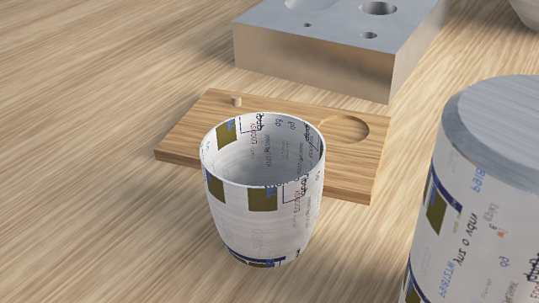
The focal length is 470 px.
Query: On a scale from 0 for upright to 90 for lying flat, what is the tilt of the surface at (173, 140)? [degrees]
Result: 90
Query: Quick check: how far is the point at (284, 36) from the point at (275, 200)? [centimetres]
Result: 21.5
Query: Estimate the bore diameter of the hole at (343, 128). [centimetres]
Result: 3.7
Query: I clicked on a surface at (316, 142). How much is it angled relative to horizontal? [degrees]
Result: 90
